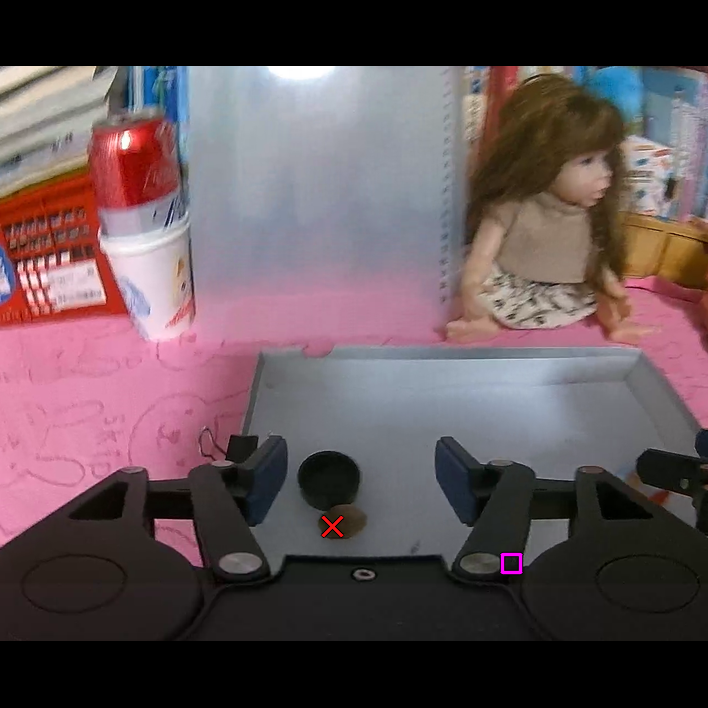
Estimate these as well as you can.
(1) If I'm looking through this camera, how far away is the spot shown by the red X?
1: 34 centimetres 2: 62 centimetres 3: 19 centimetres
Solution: 3
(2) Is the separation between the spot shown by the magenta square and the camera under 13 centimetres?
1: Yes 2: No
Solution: 1
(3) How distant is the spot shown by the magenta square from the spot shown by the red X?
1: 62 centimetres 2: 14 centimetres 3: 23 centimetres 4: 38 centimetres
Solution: 2
